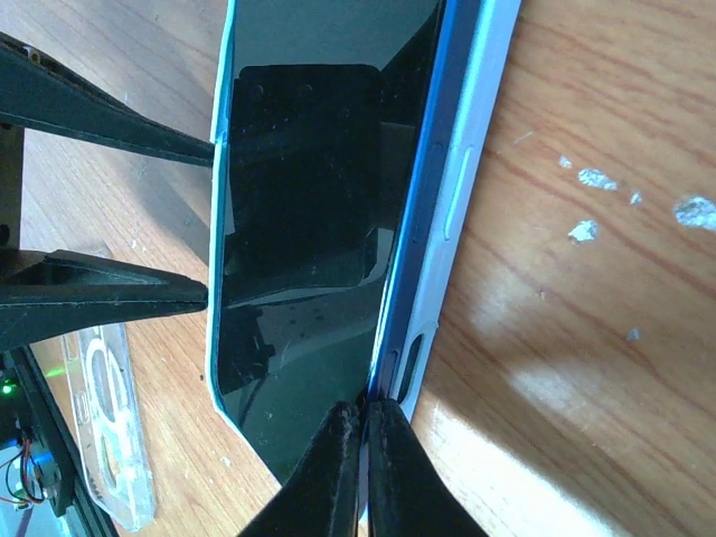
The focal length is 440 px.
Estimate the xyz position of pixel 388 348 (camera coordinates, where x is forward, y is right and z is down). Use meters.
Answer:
(0.090, 0.006, 0.017)

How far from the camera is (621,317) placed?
75 mm

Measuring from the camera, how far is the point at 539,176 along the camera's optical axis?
81 millimetres

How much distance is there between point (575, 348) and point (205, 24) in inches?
5.64

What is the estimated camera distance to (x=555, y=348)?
0.274ft

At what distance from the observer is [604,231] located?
7.5 centimetres

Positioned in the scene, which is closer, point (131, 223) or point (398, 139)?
point (398, 139)

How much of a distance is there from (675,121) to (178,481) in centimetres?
23.7

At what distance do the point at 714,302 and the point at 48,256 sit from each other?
18.5 cm

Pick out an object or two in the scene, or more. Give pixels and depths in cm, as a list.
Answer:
- light blue case (476, 145): 8.1 cm

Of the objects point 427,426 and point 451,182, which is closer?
point 451,182

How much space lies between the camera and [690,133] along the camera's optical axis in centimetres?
6.5

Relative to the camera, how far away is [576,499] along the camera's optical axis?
8.5cm

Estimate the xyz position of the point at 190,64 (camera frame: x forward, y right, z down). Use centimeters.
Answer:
(15.0, -5.8, -7.0)

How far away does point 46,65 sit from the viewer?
13.7cm

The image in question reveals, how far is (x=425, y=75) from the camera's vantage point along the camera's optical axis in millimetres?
77

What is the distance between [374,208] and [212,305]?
0.074 metres

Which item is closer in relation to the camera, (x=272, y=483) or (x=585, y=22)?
(x=585, y=22)
